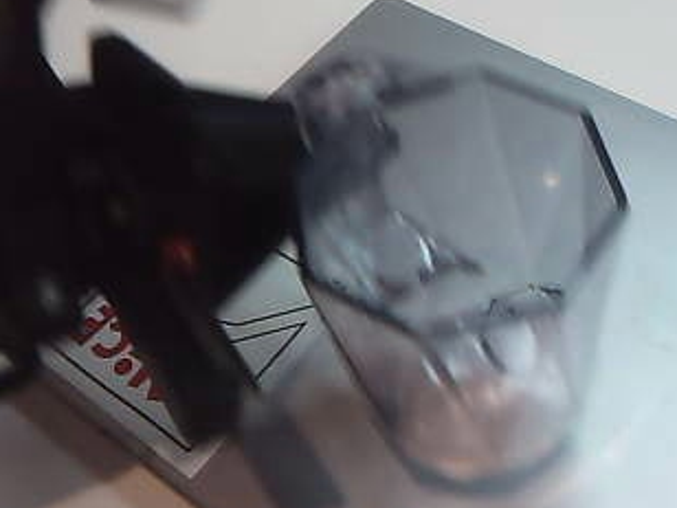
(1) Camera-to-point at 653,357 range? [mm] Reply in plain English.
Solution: The camera depth at the point at 653,357 is 340 millimeters.
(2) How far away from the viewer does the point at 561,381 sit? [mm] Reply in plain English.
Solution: The estimated depth of the point at 561,381 from the camera is 341 millimeters.
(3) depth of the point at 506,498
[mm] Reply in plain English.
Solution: In camera coordinates, the point at 506,498 has a depth of 323 millimeters.
